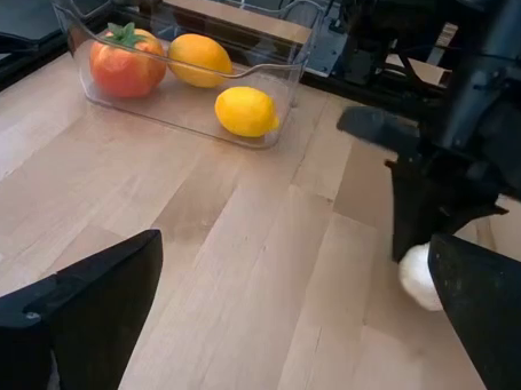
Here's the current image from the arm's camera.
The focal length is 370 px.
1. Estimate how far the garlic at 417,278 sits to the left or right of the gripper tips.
right 0.108 m
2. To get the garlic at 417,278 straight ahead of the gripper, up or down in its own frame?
down
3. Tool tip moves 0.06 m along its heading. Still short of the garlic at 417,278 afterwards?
yep
